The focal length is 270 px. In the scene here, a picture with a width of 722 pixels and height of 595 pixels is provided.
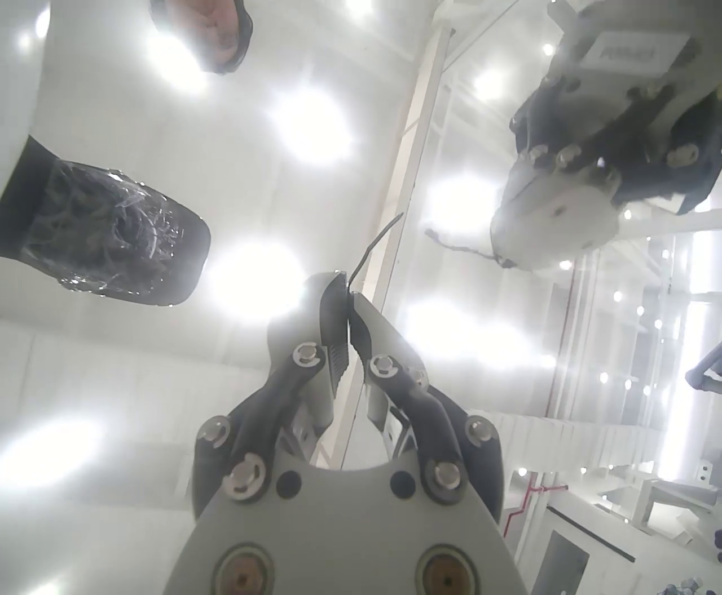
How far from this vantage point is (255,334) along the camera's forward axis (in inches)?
109.91
